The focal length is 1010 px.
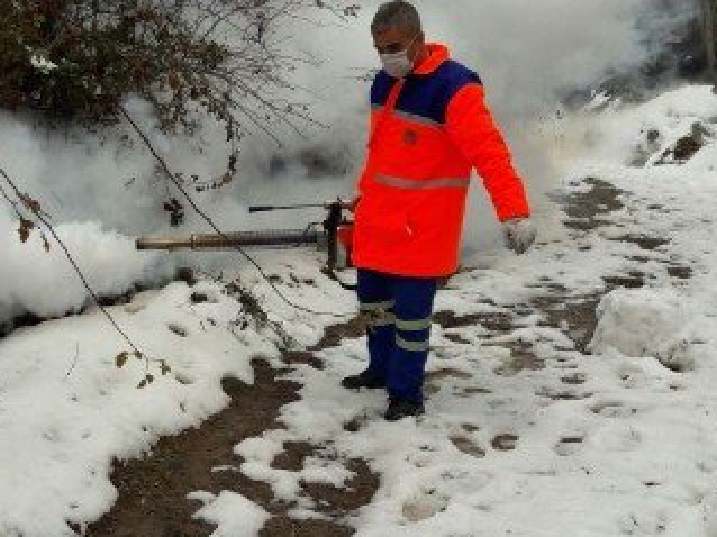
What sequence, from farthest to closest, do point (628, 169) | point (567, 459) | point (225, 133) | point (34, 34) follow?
point (628, 169) → point (225, 133) → point (34, 34) → point (567, 459)

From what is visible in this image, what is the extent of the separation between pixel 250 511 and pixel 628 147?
56.5ft

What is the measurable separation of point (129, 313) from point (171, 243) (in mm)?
500

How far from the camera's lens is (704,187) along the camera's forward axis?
44.7 feet

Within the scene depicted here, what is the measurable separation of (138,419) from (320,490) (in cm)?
92

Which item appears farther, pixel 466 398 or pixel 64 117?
pixel 64 117

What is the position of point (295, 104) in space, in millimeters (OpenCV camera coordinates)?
(-505, -1284, 8048)

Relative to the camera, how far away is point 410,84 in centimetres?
469

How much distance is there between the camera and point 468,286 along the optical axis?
7.33 meters

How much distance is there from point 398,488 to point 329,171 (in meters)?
4.63

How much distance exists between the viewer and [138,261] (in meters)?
6.06

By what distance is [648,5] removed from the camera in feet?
62.6

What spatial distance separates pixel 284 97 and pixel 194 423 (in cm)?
382

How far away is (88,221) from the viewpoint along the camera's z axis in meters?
6.13

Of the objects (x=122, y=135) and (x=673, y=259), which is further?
(x=673, y=259)

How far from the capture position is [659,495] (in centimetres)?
409

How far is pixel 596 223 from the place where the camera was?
33.4 feet

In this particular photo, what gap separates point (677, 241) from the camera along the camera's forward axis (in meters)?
9.50

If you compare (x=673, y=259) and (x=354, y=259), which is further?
(x=673, y=259)

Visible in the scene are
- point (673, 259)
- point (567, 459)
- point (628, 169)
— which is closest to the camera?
point (567, 459)

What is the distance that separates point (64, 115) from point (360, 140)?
2.99m

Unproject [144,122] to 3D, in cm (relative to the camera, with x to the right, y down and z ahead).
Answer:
(-144, -99, 679)

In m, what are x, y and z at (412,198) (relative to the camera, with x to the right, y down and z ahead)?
(0.24, -0.32, 4.75)
